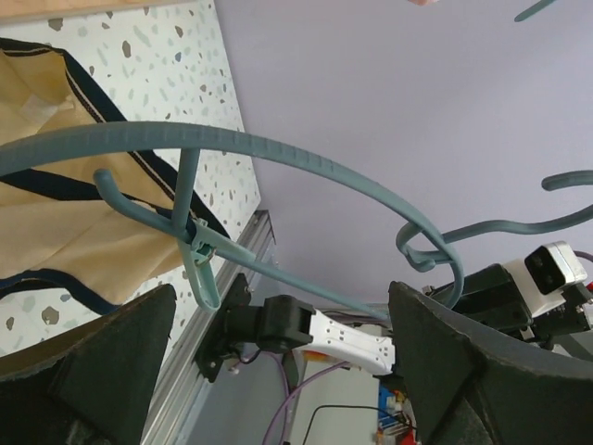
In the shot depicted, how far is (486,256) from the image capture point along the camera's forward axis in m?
0.784

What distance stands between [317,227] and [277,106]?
0.947ft

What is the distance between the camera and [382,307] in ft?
3.031

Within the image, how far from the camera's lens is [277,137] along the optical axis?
742mm

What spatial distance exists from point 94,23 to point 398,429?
2.819 m

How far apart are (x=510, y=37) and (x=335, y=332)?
0.549 metres

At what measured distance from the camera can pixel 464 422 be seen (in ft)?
0.267

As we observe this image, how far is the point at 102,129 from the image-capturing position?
0.352 ft

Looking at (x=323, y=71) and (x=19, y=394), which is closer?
(x=19, y=394)

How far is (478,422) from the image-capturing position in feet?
0.247

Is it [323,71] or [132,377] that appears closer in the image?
[132,377]

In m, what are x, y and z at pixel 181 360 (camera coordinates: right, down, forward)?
(-0.173, 0.192, 0.512)

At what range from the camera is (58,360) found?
0.248ft

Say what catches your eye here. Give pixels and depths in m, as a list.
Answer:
- teal clip (200,269): 0.174 m

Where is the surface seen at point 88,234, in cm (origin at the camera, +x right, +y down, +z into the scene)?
(-9.9, 0.4, 16.5)

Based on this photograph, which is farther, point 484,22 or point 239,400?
point 239,400

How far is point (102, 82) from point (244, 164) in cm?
37.1

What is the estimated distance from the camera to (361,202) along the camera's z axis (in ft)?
2.568
